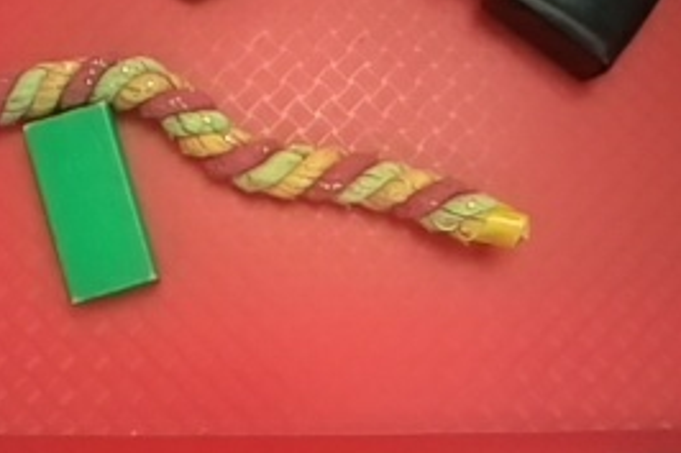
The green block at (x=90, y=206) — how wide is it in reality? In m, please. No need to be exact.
0.03 meters
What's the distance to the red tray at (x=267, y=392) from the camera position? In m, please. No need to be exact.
0.28 meters
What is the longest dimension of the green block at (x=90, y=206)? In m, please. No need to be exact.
0.06 meters
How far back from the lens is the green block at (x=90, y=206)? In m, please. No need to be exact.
0.27 meters
